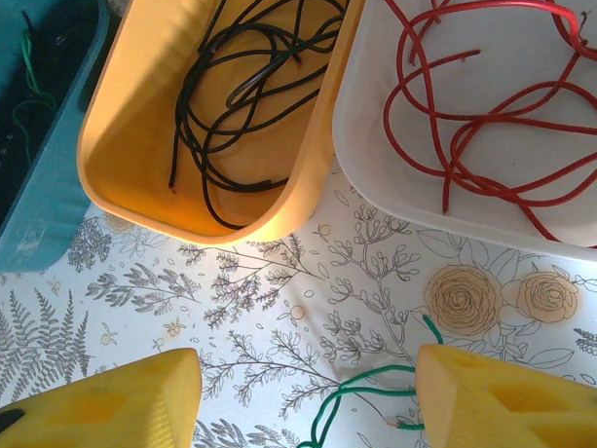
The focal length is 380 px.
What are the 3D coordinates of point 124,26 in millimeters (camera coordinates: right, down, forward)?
(-116, -131, 251)

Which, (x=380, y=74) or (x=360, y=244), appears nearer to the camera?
(x=380, y=74)

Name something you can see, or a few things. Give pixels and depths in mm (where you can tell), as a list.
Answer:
- table [281,280]: 248 mm
- short green cable [368,391]

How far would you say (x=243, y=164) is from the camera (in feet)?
0.888

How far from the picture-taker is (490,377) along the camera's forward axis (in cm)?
7.2

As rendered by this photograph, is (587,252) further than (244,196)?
No

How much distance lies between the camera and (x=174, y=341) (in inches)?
10.62

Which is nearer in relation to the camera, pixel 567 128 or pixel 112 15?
pixel 567 128

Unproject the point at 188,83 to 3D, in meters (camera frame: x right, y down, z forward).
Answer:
(-0.085, -0.108, 0.291)

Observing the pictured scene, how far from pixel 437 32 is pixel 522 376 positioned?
22.4 centimetres

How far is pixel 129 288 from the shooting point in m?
0.293

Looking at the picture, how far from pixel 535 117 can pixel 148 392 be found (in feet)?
0.744

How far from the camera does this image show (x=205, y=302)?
26.6 centimetres

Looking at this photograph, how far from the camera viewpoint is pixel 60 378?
0.302 m

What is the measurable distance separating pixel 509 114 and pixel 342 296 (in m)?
0.140

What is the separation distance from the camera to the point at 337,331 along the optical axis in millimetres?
229

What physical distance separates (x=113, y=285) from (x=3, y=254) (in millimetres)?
75

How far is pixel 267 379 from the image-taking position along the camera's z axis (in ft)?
0.786
